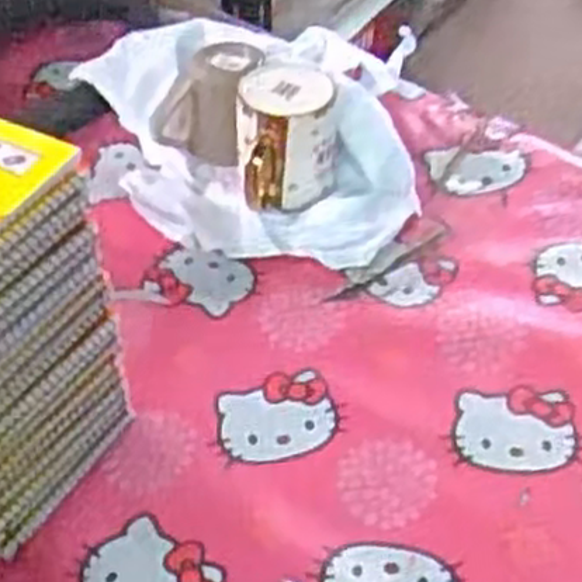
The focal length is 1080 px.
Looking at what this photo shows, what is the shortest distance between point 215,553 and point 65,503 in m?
0.106

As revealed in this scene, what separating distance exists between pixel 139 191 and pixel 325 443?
26.4cm

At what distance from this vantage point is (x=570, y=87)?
59.80 inches

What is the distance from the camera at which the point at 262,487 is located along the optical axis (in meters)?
0.705

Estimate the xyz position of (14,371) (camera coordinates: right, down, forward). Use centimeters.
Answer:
(-15.9, 4.6, 61.2)

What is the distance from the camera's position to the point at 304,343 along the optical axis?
30.82 inches

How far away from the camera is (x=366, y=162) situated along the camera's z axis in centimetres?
90.2

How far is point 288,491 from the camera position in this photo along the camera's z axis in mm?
701

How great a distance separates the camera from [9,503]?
0.657 meters

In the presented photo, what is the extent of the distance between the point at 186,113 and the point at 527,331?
35.3 cm

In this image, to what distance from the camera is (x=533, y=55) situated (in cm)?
152.6

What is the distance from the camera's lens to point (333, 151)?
0.867 metres

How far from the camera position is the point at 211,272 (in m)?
0.833

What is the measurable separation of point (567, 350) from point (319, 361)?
0.175 metres

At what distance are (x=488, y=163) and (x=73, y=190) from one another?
0.435 meters

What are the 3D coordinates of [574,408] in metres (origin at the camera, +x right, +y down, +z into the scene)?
(0.189, 0.078, 0.743)

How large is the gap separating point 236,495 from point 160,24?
0.512m

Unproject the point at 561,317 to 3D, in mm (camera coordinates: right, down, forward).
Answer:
(197, 19, 807)
